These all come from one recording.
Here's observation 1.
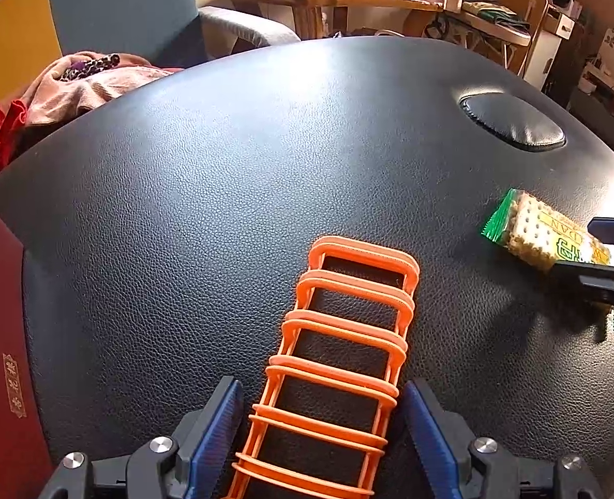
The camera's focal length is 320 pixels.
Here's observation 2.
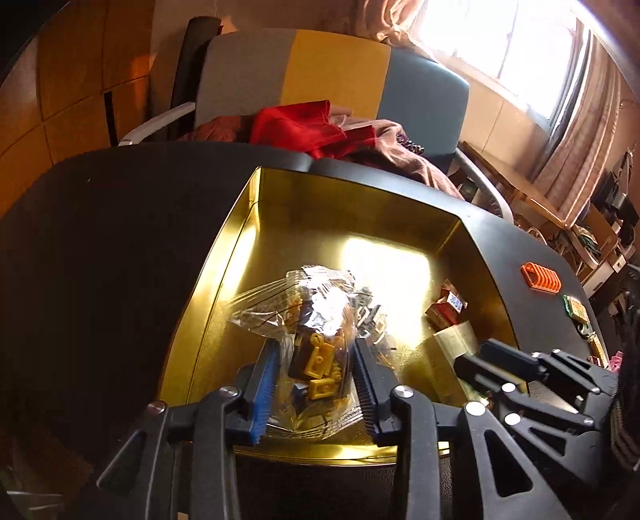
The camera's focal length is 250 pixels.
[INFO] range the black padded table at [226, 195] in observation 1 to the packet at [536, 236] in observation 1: 18.4 centimetres.
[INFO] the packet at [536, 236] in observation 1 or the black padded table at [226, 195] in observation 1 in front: The packet.
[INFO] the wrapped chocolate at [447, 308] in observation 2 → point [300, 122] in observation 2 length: 69.8 centimetres.
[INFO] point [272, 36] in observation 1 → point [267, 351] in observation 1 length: 52.8 centimetres.
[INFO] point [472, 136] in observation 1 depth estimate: 24.1 centimetres.
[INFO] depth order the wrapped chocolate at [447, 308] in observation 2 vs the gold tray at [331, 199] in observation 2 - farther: The gold tray.
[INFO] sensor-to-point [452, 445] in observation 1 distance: 6.6 centimetres.
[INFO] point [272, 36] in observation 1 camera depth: 45.7 centimetres.
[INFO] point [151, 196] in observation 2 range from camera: 29.8 centimetres.
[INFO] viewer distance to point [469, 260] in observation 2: 25.9 centimetres.
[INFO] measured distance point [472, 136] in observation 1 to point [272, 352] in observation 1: 24.2 centimetres.
